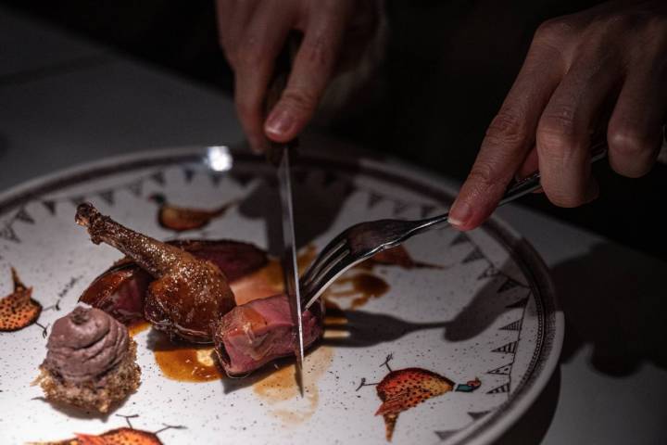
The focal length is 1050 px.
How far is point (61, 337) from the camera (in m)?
0.43
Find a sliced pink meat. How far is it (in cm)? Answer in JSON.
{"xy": [260, 334], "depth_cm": 45.6}
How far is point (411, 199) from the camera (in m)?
0.58
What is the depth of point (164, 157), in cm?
60.9
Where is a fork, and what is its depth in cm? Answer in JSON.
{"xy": [385, 239], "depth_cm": 46.8}
